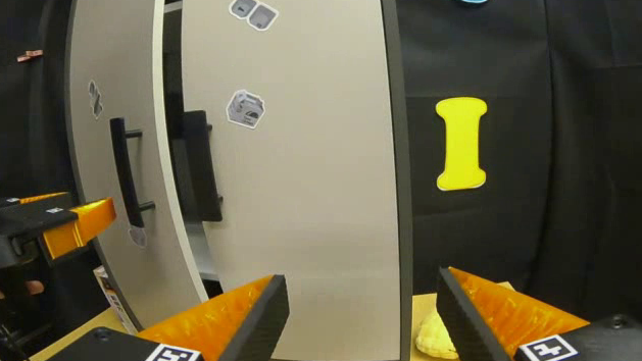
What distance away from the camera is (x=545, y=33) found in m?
0.82

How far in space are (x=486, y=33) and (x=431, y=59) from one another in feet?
0.74

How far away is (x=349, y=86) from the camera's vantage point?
0.34m

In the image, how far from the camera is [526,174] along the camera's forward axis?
3.151ft

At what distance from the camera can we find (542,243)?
0.98 m

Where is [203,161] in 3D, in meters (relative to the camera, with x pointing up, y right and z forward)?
(0.021, -0.134, 0.357)

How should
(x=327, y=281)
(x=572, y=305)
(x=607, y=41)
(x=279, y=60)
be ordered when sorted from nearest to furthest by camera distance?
(x=279, y=60), (x=327, y=281), (x=607, y=41), (x=572, y=305)

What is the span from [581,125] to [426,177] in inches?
21.42

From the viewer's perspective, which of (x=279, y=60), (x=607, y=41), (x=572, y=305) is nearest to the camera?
(x=279, y=60)

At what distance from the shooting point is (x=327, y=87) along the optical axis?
34.6 centimetres

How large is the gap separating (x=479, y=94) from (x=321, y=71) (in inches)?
30.30

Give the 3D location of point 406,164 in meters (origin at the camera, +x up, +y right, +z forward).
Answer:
(0.019, 0.099, 0.367)

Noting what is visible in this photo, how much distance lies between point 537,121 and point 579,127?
162mm

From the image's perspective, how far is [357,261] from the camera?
1.337ft

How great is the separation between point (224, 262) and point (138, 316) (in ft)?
0.80

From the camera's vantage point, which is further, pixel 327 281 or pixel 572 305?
pixel 572 305

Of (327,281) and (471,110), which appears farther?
(471,110)

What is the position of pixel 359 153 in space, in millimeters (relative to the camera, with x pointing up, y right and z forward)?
(34, 44, 366)

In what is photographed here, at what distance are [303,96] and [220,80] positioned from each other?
10.0 cm

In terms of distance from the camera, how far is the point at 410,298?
0.42m

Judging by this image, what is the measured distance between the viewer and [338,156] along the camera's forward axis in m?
0.37

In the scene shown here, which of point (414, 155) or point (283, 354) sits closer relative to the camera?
point (283, 354)

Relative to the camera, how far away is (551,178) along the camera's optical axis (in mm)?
926
